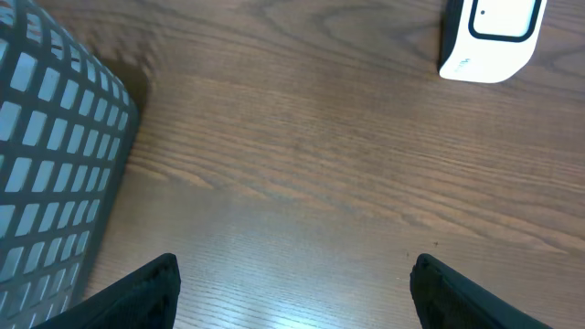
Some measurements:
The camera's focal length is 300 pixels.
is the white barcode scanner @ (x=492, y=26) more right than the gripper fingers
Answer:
Yes
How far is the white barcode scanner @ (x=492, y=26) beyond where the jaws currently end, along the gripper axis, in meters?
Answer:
0.293 meters
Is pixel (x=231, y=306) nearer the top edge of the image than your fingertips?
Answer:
No
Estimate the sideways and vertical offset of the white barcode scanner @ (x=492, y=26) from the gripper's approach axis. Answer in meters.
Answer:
Right: 0.221 meters; up: 0.066 meters
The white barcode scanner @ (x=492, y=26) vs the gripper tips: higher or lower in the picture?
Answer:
Higher
